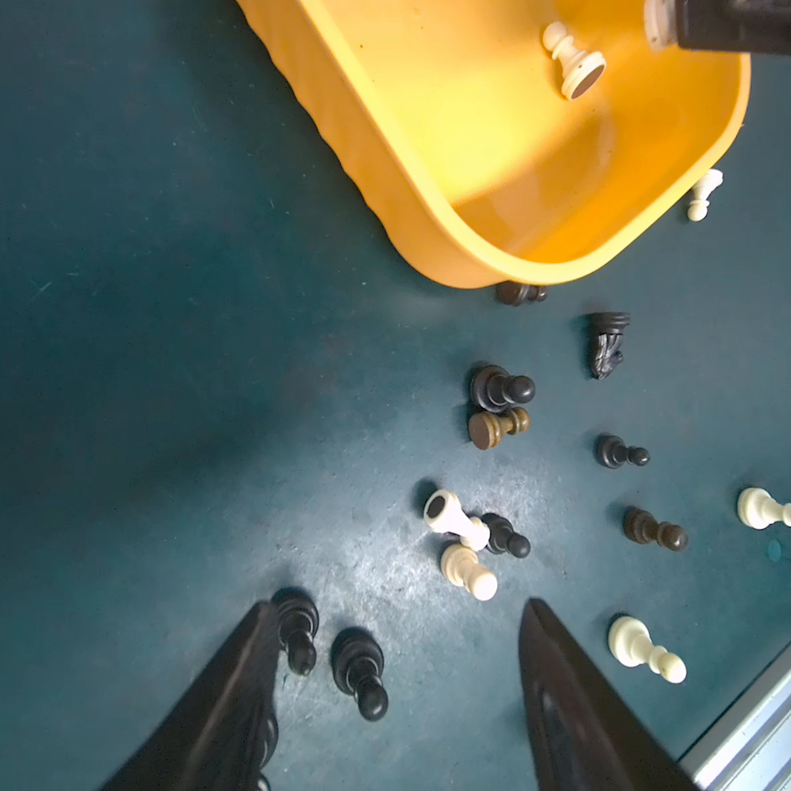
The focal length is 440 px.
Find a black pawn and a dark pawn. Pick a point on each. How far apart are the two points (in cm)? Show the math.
Black pawn: at (298, 614), depth ≈ 16.7 cm
Dark pawn: at (356, 649), depth ≈ 17.5 cm
Gap in the image plane ≈ 2.7 cm
Depth gap = 17.5 - 16.7 = 0.8 cm
Distance = √(gap in the image plane² + depth gap²) = √(2.7² + 0.8²) = 2.8 cm
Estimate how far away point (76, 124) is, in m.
0.158
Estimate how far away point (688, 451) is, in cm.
24.3
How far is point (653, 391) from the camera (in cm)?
23.7
